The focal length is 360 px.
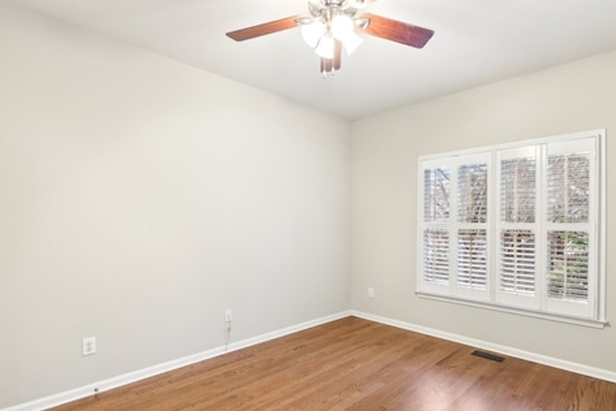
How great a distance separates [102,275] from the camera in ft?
9.14

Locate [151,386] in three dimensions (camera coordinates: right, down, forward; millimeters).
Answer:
(-1176, 1391, 2768)

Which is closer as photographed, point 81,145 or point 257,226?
point 81,145

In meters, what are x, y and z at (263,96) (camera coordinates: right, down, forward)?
(-0.44, -1.13, 3.85)

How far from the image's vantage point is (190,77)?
332cm

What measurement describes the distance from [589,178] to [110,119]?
3802 mm

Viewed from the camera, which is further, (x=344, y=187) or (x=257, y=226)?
(x=344, y=187)

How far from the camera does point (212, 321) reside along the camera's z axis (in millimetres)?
3351

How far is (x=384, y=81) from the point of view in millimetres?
3445

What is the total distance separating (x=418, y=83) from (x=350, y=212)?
186 centimetres

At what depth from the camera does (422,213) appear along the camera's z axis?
3.89 m

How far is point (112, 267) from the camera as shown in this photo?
9.30ft

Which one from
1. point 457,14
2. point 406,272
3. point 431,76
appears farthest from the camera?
point 406,272

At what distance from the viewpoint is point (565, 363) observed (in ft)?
9.07

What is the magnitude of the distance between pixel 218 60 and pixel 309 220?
6.26ft

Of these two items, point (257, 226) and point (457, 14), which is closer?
point (457, 14)

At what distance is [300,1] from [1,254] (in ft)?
8.06

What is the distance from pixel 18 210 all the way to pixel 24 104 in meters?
0.68

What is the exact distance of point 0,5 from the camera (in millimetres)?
2499

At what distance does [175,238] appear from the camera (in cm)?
316

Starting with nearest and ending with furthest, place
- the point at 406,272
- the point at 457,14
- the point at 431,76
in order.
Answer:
1. the point at 457,14
2. the point at 431,76
3. the point at 406,272

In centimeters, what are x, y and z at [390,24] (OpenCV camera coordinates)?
(47, -101, 201)

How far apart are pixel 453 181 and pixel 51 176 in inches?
135
